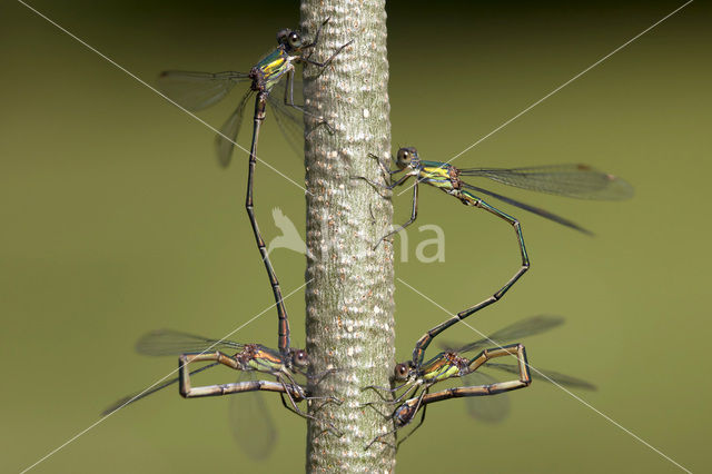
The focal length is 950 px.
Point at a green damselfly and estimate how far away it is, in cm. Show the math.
Location: (263, 92)
Endpoints: (279, 32), (283, 353)
Size in the image = sqrt((283 - 279)^2 + (353 - 32)^2) = 321 px
True size: about 4.4 cm
Distance from the camera = focal length * true size / size in the image = 950 * 4.4 / 321 = 13.0 cm
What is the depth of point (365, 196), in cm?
10.8
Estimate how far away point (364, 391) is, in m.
0.108
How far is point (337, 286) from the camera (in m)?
0.107
